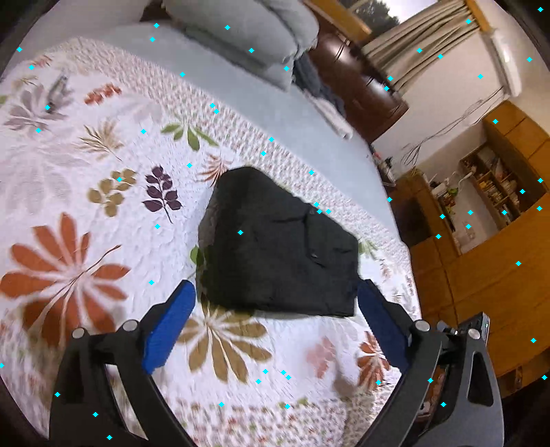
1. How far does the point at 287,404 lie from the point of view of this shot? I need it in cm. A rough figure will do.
25
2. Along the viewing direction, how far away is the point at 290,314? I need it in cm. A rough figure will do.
35
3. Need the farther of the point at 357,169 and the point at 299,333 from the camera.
point at 357,169
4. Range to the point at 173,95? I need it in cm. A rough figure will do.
42
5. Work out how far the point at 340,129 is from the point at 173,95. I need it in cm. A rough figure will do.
99
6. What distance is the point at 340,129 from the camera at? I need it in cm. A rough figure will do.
113
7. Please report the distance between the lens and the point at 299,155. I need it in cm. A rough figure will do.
69
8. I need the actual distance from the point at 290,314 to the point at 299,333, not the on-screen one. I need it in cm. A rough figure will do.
4
